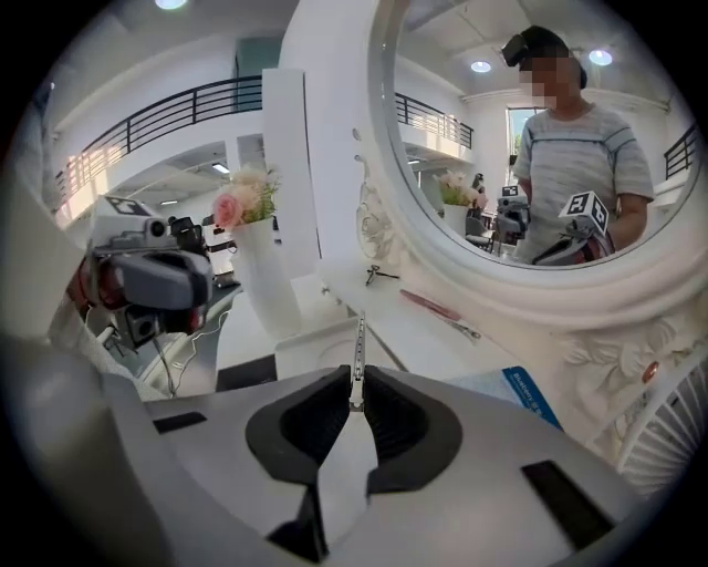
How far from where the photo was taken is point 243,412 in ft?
0.15

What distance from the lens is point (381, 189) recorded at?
11.59 inches

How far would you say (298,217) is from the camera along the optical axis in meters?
1.01

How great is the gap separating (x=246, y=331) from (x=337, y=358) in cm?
28.0

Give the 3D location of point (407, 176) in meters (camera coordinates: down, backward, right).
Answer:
(-0.201, -0.272, 0.094)

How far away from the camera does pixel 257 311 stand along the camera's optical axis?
29.0 centimetres

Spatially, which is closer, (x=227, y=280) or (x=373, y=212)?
(x=373, y=212)

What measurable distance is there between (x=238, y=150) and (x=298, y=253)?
287.0 cm

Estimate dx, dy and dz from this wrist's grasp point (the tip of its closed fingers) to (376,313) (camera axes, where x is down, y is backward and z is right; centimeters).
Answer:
(-0.6, -15.9, 3.8)

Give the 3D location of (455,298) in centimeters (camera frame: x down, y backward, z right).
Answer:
(2.1, -23.1, 14.8)

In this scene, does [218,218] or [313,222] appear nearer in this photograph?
[218,218]

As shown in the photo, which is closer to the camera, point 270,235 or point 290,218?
point 270,235

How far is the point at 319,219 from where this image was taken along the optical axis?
103.4 centimetres

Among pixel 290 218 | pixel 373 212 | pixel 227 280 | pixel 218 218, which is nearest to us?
pixel 218 218

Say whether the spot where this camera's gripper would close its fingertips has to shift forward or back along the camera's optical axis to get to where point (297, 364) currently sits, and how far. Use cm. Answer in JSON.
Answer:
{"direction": "forward", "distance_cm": 9.5}

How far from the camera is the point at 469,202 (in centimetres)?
40.3

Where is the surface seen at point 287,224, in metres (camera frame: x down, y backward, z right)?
(-0.390, -0.994, -0.453)

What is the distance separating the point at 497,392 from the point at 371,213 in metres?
0.38

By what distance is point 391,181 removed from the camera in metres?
0.27

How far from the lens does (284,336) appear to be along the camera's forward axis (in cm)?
32.2

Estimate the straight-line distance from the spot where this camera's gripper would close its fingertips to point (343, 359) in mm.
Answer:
111

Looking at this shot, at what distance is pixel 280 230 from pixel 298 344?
973 millimetres

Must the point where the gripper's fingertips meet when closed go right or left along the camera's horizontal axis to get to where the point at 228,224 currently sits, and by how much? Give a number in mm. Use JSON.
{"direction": "left", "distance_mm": 154}

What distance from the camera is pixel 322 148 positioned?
2.203 feet

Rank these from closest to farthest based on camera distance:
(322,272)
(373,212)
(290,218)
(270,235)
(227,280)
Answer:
(270,235) → (373,212) → (322,272) → (290,218) → (227,280)

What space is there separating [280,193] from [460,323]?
1.11 m

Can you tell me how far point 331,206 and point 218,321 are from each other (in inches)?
72.22
